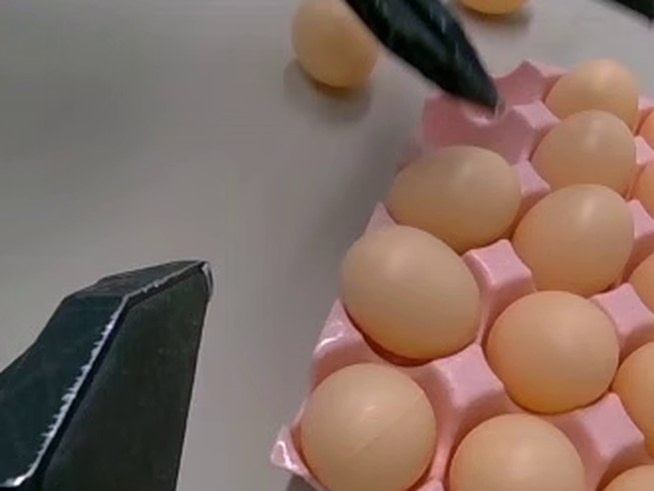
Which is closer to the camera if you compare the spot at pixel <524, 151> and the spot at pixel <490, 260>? Between the spot at pixel <524, 151> and the spot at pixel <490, 260>, the lens is nearest to the spot at pixel <490, 260>.
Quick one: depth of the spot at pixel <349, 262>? The depth at the spot at pixel <349, 262> is 25.4 cm.
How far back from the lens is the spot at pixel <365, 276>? The distance from the camera to the spot at pixel <365, 276> is 24.7 cm.
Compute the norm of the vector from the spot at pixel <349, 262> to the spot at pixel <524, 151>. The distance from the spot at pixel <349, 262> to the spot at pixel <524, 151> is 11.1 cm.
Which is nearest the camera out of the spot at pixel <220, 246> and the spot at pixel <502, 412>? Looking at the spot at pixel <220, 246> and the spot at pixel <502, 412>, what sits nearer the lens is the spot at pixel <502, 412>.
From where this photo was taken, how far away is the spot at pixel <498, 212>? The camera sees the spot at pixel <498, 212> at a depth of 27.3 cm.
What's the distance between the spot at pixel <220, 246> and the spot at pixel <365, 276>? distance from the spot at pixel <220, 246> to the spot at pixel <365, 276> is roughly 7.7 cm
